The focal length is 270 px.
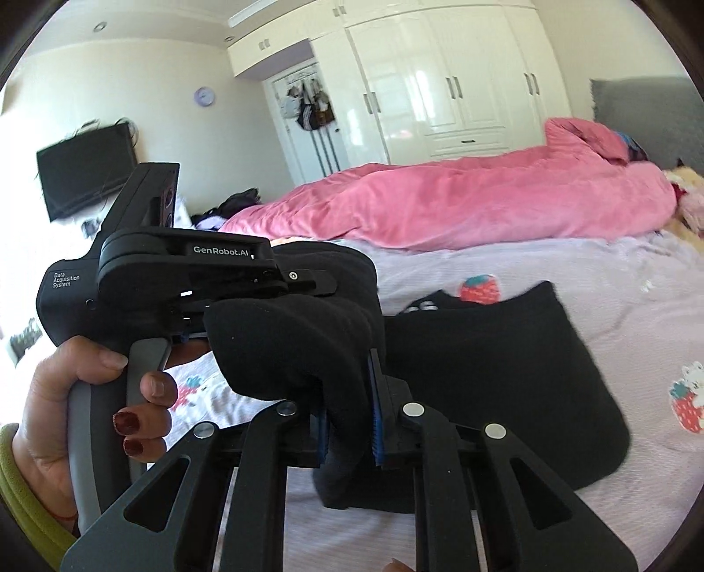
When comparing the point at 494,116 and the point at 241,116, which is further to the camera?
the point at 241,116

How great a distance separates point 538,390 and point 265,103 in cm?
378.2

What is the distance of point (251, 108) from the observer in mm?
2546

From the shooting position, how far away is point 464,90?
1806 mm

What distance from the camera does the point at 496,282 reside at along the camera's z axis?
0.324m

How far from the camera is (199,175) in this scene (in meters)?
1.994

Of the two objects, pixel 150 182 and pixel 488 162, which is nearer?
pixel 150 182

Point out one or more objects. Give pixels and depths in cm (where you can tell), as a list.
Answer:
- black garment (484,374): 21.1 cm
- wall television (84,172)
- sheet (616,317)

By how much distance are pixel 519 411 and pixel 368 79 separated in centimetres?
279.1

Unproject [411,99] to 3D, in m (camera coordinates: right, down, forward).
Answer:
(0.575, -1.772, 2.020)

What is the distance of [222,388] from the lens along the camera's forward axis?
0.304 meters

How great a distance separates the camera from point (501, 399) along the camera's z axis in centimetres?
18.2

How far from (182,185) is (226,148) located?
2.372 feet

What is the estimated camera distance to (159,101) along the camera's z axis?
56.56 inches

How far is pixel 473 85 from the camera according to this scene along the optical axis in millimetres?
1749

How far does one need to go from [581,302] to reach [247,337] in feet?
1.147

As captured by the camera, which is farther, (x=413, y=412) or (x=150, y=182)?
(x=150, y=182)

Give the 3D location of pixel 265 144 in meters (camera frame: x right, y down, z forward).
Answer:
(-1.024, -1.759, 2.839)
